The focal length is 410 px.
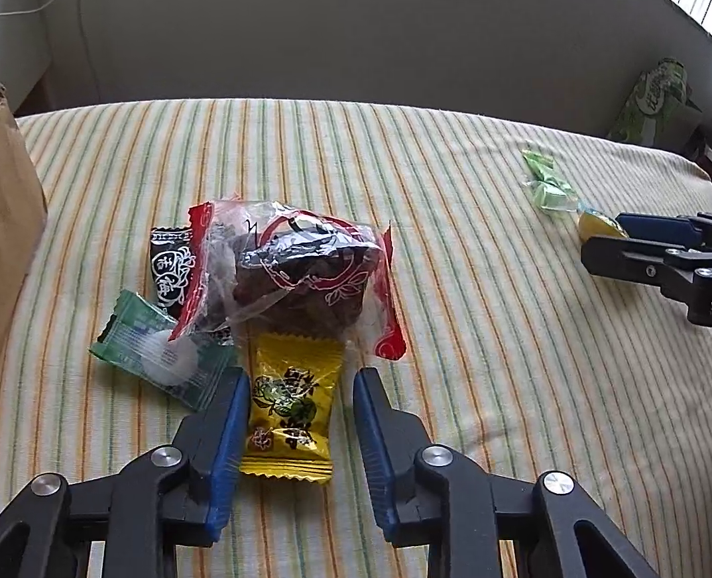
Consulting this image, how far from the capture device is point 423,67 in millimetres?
586

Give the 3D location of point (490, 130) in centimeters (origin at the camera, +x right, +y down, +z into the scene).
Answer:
(9.1, -10.2, 24.4)

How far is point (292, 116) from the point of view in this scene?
8.20 inches

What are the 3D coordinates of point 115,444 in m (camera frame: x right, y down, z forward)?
(-0.071, 0.049, 0.102)

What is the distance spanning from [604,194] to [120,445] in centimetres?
29.9

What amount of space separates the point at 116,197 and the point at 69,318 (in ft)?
0.201

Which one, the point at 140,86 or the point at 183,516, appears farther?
the point at 140,86

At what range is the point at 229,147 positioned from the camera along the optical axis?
184mm

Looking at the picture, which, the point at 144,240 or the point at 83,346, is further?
the point at 144,240

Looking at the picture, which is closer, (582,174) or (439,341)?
(439,341)

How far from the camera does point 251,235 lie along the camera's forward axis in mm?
121

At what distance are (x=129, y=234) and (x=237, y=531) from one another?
0.118 meters

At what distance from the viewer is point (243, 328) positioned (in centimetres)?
12.5

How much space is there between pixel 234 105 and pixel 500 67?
58.6 cm

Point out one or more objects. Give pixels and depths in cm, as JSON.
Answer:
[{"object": "black packet", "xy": [171, 266], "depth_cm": 13.1}, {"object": "green packet", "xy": [158, 352], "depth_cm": 11.6}, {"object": "striped bed", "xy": [476, 339], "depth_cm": 15.3}, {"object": "yellow candy packet", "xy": [290, 405], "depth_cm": 11.0}]

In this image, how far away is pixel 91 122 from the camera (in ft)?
0.579

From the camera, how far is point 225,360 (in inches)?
4.81

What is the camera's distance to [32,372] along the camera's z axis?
10.5 centimetres
